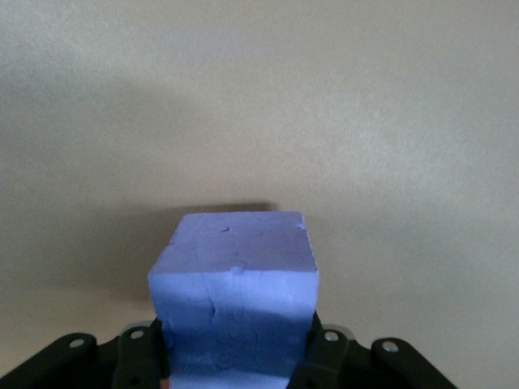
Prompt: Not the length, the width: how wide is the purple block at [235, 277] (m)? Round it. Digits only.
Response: 0.06

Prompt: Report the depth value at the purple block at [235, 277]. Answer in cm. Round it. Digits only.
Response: 11

